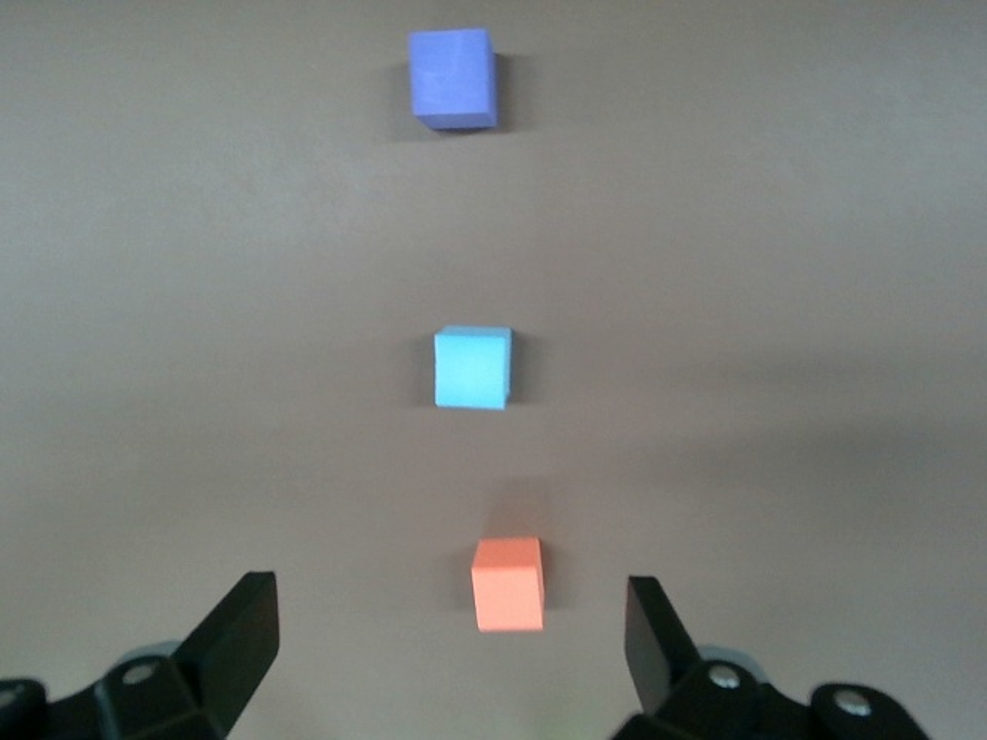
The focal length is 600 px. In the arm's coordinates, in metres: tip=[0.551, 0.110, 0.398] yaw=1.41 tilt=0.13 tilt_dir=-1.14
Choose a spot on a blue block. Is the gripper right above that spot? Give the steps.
Blue block: pixel (454, 65)
Going straight down, the gripper lands at: (527, 356)
Gap right in the picture ≈ -0.052 m
Gap up in the picture ≈ 0.236 m
Picture right, in the arm's axes = (cos(yaw), sin(yaw)) = (cos(1.41), sin(1.41)) = (0.160, 0.987)
Picture up, in the arm's axes = (-sin(yaw), cos(yaw)) = (-0.987, 0.160)
Move = gap right * picture right + gap up * picture up = -0.052 * (0.160, 0.987) + 0.236 * (-0.987, 0.160) = (-0.241, -0.014) m
Goal = tip + move = (0.551, 0.110) + (-0.241, -0.014) = (0.310, 0.096) m
Distance to move = sqrt((-0.241)^2 + (-0.014)^2) = 0.241 m
Lined up (within 0.02 m)? 0.241 >= 0.02, so no
